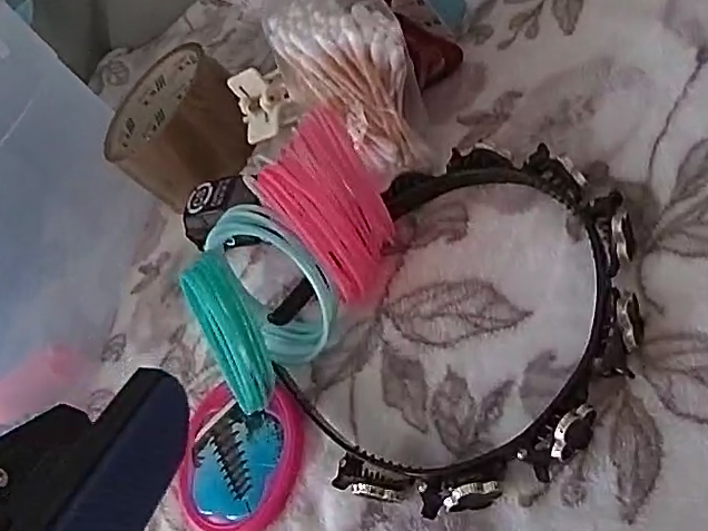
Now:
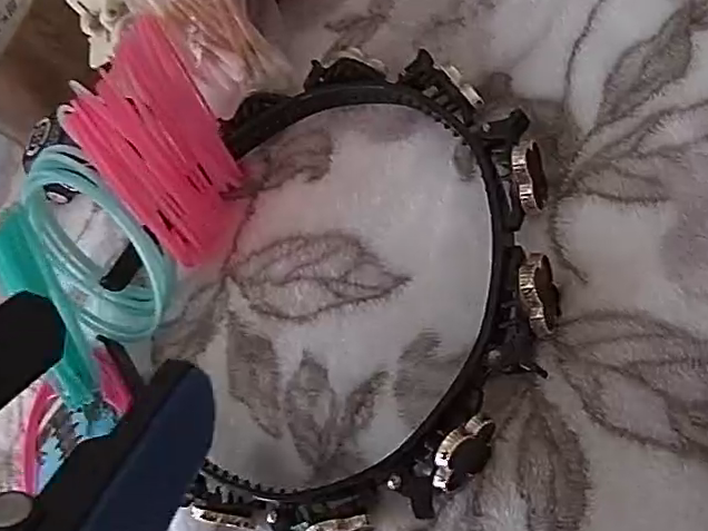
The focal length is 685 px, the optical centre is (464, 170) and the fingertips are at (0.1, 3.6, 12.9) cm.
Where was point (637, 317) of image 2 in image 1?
[698, 337]
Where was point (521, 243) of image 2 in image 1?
[616, 285]
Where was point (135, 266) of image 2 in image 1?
[300, 306]
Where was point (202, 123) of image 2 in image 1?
[370, 195]
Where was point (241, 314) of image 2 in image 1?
[393, 342]
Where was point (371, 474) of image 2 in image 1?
[501, 452]
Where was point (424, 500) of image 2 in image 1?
[542, 469]
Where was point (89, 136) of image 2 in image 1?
[279, 201]
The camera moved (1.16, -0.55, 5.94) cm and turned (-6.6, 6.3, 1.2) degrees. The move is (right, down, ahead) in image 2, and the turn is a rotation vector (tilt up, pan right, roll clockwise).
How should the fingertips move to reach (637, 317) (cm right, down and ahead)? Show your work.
In image 1: (698, 337)
Lens distortion: too large to triangulate
Depth ~ 13.2 cm
Right of the camera ~ 3.5 cm
Down from the camera ~ 2.9 cm
From the fingertips = (right, down, depth) - fingertips = (3.5, 2.9, 13.2) - (0.1, 3.6, 12.9) = (3.4, -0.7, 0.3) cm
Between the fingers? maybe
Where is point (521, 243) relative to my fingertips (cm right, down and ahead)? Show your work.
In image 1: (616, 285)
Lens distortion: too large to triangulate
Depth ~ 15.2 cm
Right of the camera = (x - centre x) * depth / focal length = (521 - 464) * 15.2 / 685 = 1.3 cm
Down from the camera = (y - centre y) * depth / focal length = (243 - 170) * 15.2 / 685 = 1.6 cm
From the fingertips = (right, down, depth) - fingertips = (1.3, 1.6, 15.2) - (0.1, 3.6, 12.9) = (1.2, -2.0, 2.3) cm
Between the fingers? no
